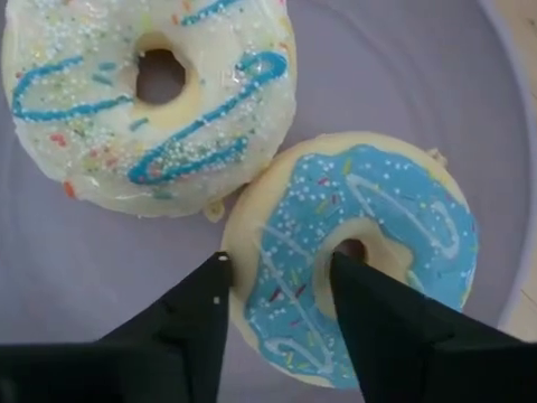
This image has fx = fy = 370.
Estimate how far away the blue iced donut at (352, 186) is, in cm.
10.7
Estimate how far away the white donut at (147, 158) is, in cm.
9.7
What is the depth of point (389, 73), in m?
0.119
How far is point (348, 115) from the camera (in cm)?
12.5
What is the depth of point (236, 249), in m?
0.104
